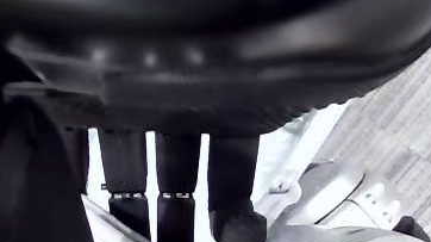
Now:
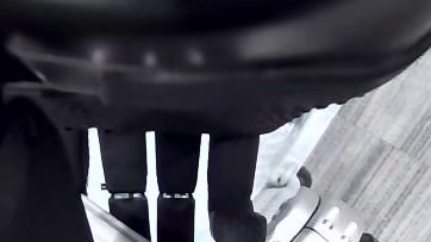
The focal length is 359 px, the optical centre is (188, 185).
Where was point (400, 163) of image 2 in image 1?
[424, 174]
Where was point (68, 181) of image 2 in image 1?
on the gripper
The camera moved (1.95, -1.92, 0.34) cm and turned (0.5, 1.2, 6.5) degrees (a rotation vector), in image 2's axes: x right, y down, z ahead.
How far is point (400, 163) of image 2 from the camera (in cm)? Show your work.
In image 1: (424, 174)
Lens distortion: small
Corrected for the turn = (424, 174) rotated by (-0.5, -1.2, -6.5) degrees = (411, 151)
Disparity in y = 151 - 163 = -12 px
Pixels from centre = 151 - 185 = -34 px
Depth = (focal length * move down - pixels from centre * move ahead) / disparity = (359 * (-1.92) - (-34) * 0.34) / (-12) = (-689.28 - (-11.56)) / (-12) = -677.72 / (-12) = 56.5 cm
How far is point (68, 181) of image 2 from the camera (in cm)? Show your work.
In image 1: it moves with the camera, so can't triangulate
Estimated depth: about 6.0 cm
